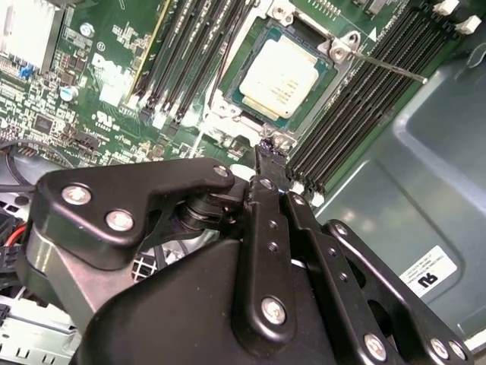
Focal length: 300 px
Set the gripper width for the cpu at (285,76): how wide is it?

4.2 cm

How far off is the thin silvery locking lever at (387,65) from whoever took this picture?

15.9 cm

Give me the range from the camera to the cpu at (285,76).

19.8 cm

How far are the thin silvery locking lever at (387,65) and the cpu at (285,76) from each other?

6.3 cm

